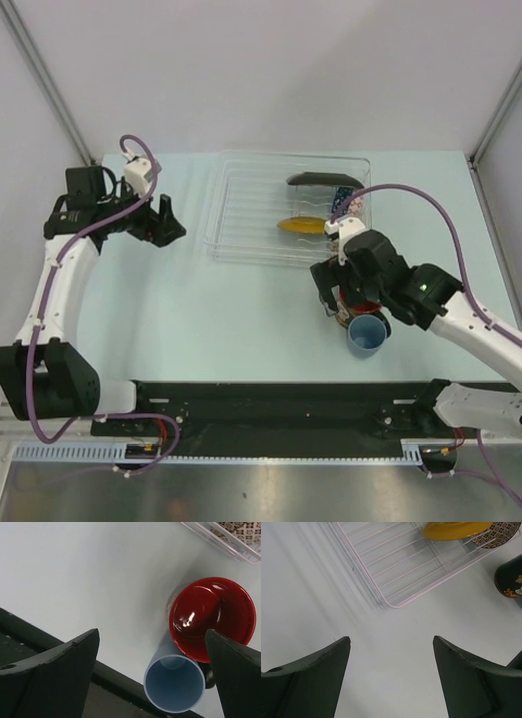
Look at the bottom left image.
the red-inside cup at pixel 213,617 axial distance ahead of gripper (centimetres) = 10
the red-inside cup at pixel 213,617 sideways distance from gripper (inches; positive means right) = +4
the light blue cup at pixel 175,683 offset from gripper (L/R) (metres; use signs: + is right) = +0.03
